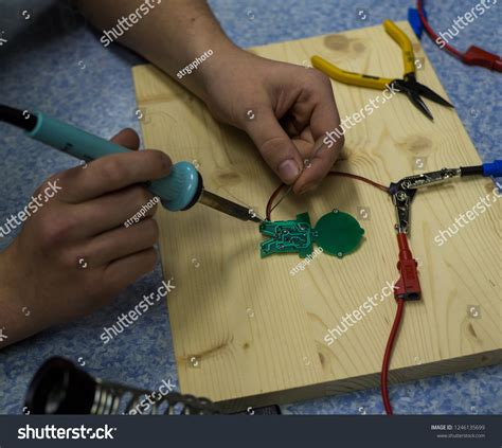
Which is closest to the camera between the teal soldering iron handle located at <96, 146> and the green round component located at <338, 233>? teal soldering iron handle
How long is the needle nose pliers located at <388, 83> in actual size? (in inches) Just the number. 5.1
the green round component located at <338, 233> broader than 3 inches
Answer yes or no. no
I'm curious how wide the red alligator clip located at <407, 272> is. (in inches) Just the number. 0.5
What does the red alligator clip located at <407, 272> measure lengthwise? (in inches) Just the number. 1.9
How far back from the lens is the red alligator clip located at <407, 272>? (in inches) Just the number. 25.9
Report the depth value at the needle nose pliers located at <388, 83>. (in inches) Just the number. 30.4
